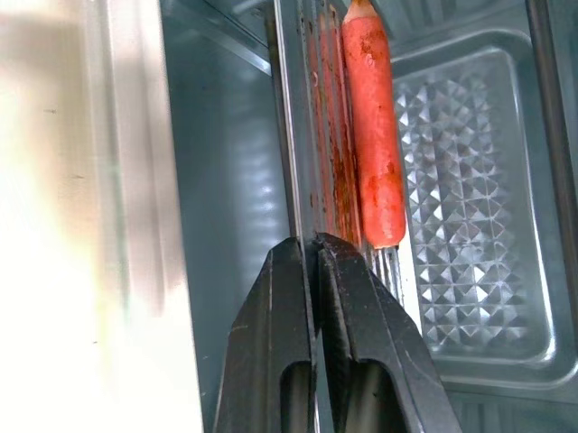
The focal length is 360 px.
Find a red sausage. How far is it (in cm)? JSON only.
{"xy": [375, 134], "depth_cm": 13.2}
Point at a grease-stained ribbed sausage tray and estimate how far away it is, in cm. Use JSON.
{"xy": [327, 134], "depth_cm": 11.5}
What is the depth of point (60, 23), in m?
0.14
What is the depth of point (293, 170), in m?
0.09
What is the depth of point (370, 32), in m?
0.14
